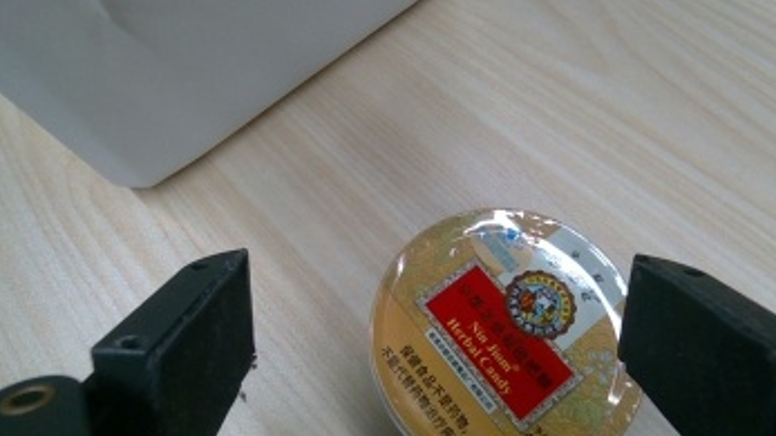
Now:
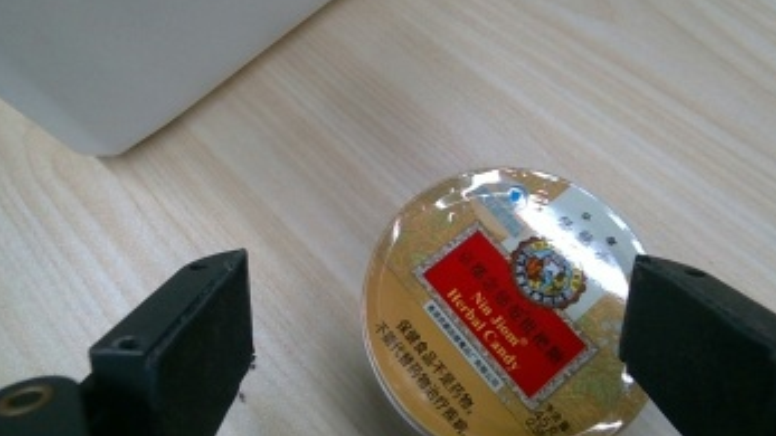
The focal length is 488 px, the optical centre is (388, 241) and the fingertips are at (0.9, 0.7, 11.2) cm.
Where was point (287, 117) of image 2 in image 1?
[305, 155]
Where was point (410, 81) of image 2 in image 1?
[418, 125]
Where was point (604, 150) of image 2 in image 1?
[597, 193]
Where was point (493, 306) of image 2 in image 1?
[488, 335]
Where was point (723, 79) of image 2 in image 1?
[707, 129]
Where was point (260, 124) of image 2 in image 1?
[280, 161]
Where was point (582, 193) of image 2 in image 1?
[572, 233]
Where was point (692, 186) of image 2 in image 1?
[677, 228]
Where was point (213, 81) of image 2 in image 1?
[239, 121]
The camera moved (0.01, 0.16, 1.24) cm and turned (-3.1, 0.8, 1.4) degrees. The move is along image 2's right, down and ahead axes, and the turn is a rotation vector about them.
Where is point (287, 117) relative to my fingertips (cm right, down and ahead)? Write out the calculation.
Match in image 1: (305, 155)
Lens distortion: small, but the parallax is too slight for a reliable depth
Depth by eye ≈ 15.8 cm
Right of the camera = (x - centre x) × depth / focal length = (287 - 388) × 15.8 / 488 = -3.3 cm
Down from the camera = (y - centre y) × depth / focal length = (117 - 241) × 15.8 / 488 = -4.0 cm
Offset = (right, down, depth) - fingertips = (-3.3, -4.0, 15.8) - (0.9, 0.7, 11.2) = (-4.2, -4.7, 4.6) cm
Is that point where the fingertips would close? no
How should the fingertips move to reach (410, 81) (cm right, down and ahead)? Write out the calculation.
Match in image 1: (418, 125)
Lens distortion: small
Corrected for the turn = (418, 125) rotated by (3.1, -0.8, -1.4) degrees = (408, 96)
Disparity in y = 96 - 81 = 15 px
Pixels from centre = 96 - 241 = -145 px
Depth = (focal length × move down - pixels from centre × move ahead) / disparity = (488 × 0.16 - (-145) × 1.24) / 15 = (78.08 - (-179.8)) / 15 = 257.88 / 15 = 17.2 cm
Right of the camera = (x - centre x) × depth / focal length = (410 - 388) × 17.2 / 488 = 0.8 cm
Down from the camera = (y - centre y) × depth / focal length = (81 - 241) × 17.2 / 488 = -5.6 cm
Offset = (right, down, depth) - fingertips = (0.8, -5.6, 17.2) - (0.9, 0.7, 11.2) = (-0.1, -6.3, 6.0) cm
Is that point where the fingertips would close? no
